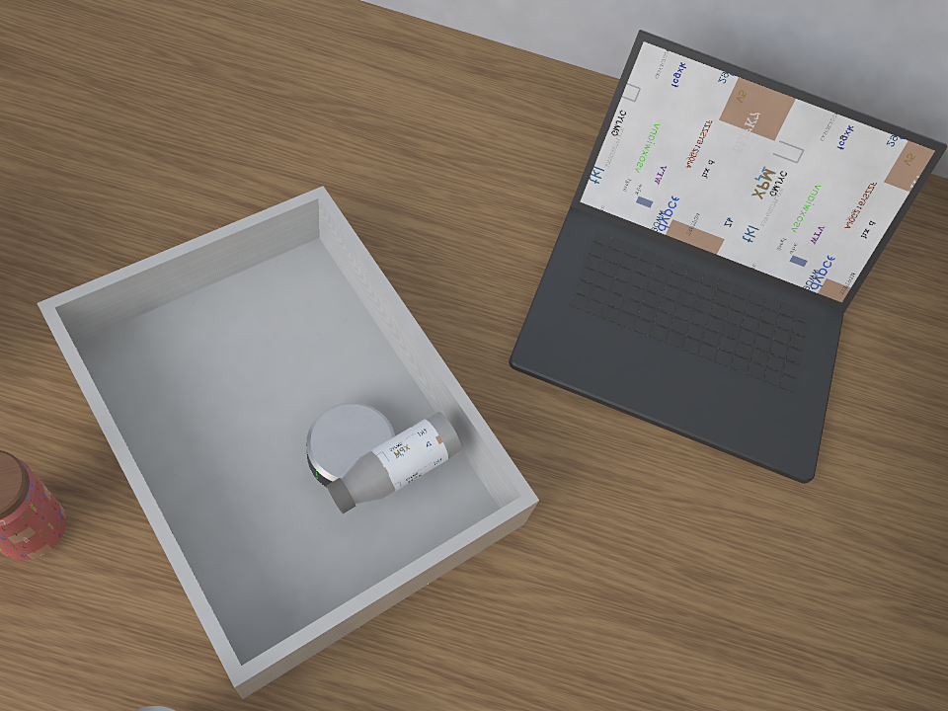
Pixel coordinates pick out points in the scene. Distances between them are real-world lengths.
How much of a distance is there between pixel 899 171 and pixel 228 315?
725 mm

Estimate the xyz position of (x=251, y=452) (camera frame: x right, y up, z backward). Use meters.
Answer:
(-0.216, -0.095, -0.866)

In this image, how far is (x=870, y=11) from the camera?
3.296ft

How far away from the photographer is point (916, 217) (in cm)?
113.8

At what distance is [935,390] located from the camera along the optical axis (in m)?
1.02

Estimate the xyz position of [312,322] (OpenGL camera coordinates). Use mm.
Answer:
(-171, 35, -942)

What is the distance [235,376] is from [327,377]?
0.301ft

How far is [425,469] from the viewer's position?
81.5cm

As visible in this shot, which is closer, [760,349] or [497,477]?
[497,477]

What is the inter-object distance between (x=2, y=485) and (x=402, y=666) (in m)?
0.37

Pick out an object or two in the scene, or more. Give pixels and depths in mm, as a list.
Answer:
- bottle (396, 462): 800 mm

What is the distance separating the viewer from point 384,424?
0.86 meters

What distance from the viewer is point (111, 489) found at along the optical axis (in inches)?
32.82

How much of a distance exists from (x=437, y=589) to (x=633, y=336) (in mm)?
350

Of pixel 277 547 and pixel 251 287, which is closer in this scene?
pixel 277 547

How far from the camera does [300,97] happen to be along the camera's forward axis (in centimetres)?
108.6

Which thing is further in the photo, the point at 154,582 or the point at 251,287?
the point at 251,287

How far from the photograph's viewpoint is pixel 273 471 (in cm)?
86.0
